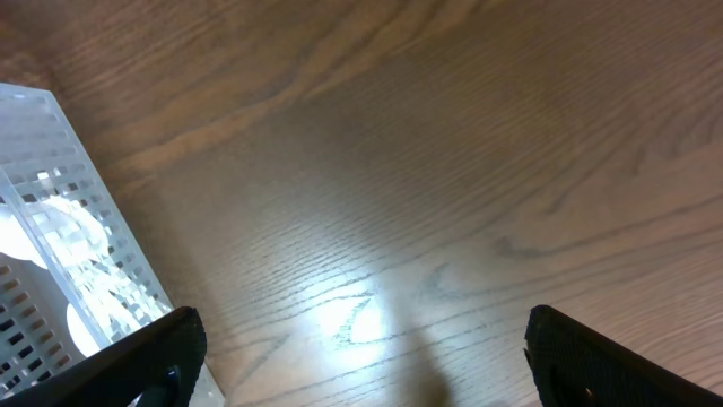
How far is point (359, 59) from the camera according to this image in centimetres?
28.7

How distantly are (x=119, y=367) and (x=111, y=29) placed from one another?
1.002 feet

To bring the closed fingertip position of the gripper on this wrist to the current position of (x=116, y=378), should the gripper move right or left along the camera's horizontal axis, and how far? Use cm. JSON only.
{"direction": "left", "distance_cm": 4.2}

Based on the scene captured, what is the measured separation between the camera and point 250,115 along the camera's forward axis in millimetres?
296

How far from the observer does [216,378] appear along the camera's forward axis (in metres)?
0.36

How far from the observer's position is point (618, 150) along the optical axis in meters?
0.31

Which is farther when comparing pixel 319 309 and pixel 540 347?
pixel 319 309

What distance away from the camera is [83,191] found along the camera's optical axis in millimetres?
281

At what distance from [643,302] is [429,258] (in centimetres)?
21.2

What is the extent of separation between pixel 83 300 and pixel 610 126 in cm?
41.5

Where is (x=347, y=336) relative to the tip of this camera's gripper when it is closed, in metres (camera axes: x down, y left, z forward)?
(0.093, 0.010, 0.253)

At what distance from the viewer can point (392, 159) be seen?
307 millimetres

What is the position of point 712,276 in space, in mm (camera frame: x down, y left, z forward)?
(70, -330, 339)

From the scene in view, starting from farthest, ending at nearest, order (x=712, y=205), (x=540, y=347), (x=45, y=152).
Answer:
1. (x=712, y=205)
2. (x=45, y=152)
3. (x=540, y=347)

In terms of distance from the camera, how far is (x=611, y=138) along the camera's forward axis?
30.5 centimetres

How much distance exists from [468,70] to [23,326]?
16.71 inches

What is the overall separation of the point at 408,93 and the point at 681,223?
0.27 meters

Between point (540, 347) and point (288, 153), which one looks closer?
point (540, 347)

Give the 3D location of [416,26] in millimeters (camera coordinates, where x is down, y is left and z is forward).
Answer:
(-135, -45, 281)

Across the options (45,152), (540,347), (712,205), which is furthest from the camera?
(712,205)

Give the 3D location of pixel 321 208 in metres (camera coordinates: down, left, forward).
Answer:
(0.006, 0.032, 0.316)

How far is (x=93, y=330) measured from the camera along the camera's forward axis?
238 millimetres

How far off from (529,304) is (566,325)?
0.973ft

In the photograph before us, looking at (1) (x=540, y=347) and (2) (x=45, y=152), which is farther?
(2) (x=45, y=152)

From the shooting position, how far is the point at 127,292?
291 mm

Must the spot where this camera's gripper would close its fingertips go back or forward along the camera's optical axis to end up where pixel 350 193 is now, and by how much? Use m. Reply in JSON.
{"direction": "forward", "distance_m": 0.219}

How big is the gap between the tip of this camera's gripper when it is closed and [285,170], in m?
0.23
